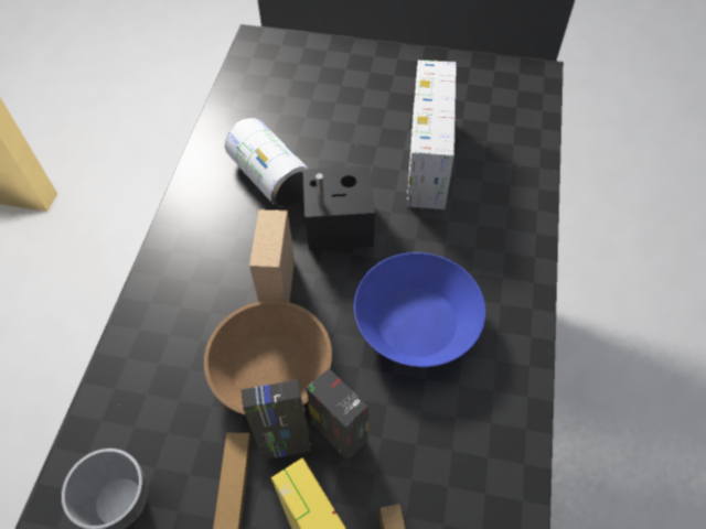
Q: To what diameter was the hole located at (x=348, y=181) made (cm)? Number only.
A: 2.1
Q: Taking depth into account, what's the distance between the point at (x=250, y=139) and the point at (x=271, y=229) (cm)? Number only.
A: 18.8
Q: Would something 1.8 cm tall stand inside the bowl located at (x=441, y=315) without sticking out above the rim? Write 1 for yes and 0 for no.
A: 1
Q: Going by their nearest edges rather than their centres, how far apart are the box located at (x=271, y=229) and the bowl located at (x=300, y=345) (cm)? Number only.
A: 0.7
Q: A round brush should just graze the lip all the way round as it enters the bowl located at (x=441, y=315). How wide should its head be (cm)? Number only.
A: 14.9
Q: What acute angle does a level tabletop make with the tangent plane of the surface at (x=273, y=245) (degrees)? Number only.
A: 0
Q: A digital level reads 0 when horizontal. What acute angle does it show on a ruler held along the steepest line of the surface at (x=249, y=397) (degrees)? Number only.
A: 0
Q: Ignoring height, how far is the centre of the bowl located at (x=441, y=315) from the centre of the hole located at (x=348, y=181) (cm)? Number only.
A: 18.2
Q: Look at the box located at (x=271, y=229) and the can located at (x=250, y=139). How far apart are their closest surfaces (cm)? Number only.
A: 7.2
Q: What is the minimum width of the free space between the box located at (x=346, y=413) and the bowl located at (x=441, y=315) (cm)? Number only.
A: 7.0
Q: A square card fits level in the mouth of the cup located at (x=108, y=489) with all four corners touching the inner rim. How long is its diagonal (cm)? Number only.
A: 7.1
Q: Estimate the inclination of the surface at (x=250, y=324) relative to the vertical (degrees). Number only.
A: 34
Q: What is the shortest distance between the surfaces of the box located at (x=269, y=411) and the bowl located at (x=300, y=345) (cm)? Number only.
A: 1.2
